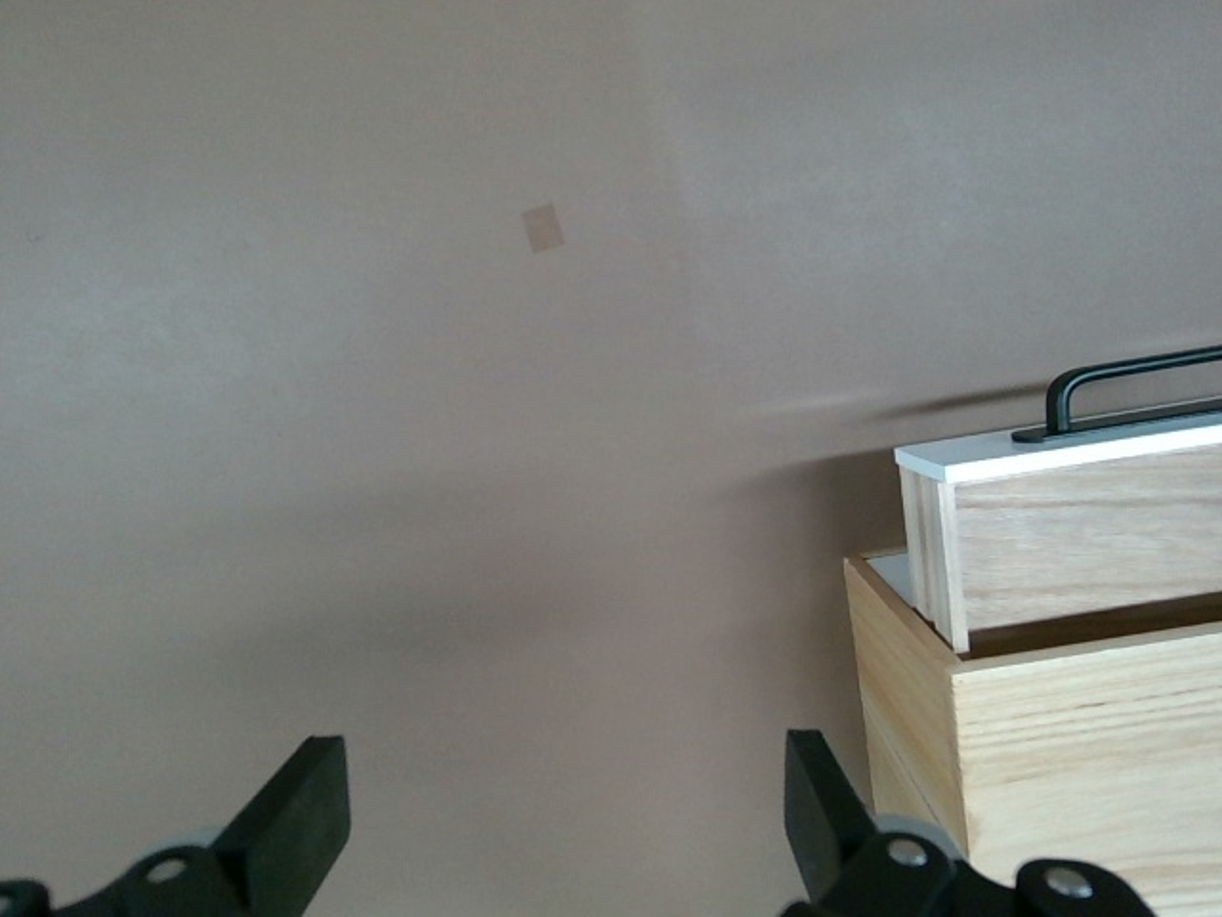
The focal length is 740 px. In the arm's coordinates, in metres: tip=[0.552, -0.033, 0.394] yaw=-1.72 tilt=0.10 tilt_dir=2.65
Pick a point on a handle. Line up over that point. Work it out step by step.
Handle: pixel (1058, 425)
Where the gripper would land: (622, 450)
Gap right in the image ≈ 0.240 m
Gap up in the image ≈ 0.036 m
Image right, in the arm's axes = (cos(yaw), sin(yaw)) = (cos(-1.72), sin(-1.72)) = (-0.149, -0.989)
Image up, in the arm's axes = (-sin(yaw), cos(yaw)) = (0.989, -0.149)
Move = gap right × image right + gap up × image up = 0.240 × (-0.149, -0.989) + 0.036 × (0.989, -0.149) = (0.000, -0.243) m
Target = tip + move = (0.552, -0.033) + (0.000, -0.243) = (0.552, -0.276) m
Length of the move = √(0.000² + (-0.243)²) = 0.243 m
Lined up before moving (within 0.02 m)? 0.243 ≥ 0.02, so no
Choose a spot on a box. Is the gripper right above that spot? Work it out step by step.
Box: pixel (1066, 740)
Where the gripper would land: (622, 450)
Gap right in the image ≈ 0.227 m
Gap up in the image ≈ -0.115 m
Image right, in the arm's axes = (cos(yaw), sin(yaw)) = (cos(-1.72), sin(-1.72)) = (-0.149, -0.989)
Image up, in the arm's axes = (-sin(yaw), cos(yaw)) = (0.989, -0.149)
Move = gap right × image right + gap up × image up = 0.227 × (-0.149, -0.989) + (-0.115) × (0.989, -0.149) = (-0.148, -0.207) m
Target = tip + move = (0.552, -0.033) + (-0.148, -0.207) = (0.404, -0.240) m
Length of the move = √((-0.148)² + (-0.207)²) = 0.254 m
Lined up (within 0.02 m)? 0.254 ≥ 0.02, so no
